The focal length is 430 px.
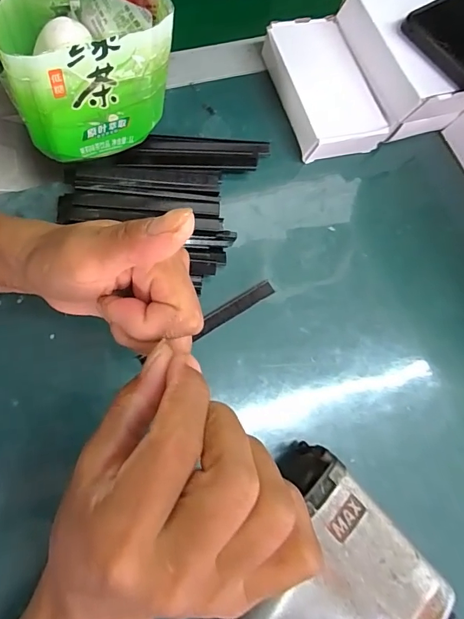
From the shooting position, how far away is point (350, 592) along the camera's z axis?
27.5 centimetres

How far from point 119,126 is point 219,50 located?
0.182 m

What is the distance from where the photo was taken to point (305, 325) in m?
0.335

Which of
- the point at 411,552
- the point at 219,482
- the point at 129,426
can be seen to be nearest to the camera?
the point at 219,482

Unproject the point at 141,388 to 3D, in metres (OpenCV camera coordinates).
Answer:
(-0.039, 0.029, 0.177)

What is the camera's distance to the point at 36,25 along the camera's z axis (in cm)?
23.4

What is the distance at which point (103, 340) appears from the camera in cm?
29.0

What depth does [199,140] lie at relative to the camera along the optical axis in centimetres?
34.2

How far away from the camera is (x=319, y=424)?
31.7 cm

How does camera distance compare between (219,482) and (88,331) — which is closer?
(219,482)

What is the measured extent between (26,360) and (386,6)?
1.299 feet

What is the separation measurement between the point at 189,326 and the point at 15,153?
0.247 metres

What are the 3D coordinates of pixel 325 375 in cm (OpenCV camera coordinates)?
(5.7, 3.8, 33.1)

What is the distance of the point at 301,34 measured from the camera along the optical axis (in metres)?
0.366

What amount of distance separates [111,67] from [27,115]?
6.3 centimetres

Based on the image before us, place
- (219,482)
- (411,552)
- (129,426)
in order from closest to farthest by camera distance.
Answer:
(219,482) < (129,426) < (411,552)

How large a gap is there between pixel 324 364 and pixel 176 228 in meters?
0.208

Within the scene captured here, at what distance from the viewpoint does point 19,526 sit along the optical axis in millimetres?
263

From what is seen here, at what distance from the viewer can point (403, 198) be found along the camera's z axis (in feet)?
1.225

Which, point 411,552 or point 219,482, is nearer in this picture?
point 219,482

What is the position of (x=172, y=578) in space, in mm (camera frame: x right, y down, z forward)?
(-23, 82, 155)

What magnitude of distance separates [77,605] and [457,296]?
328mm
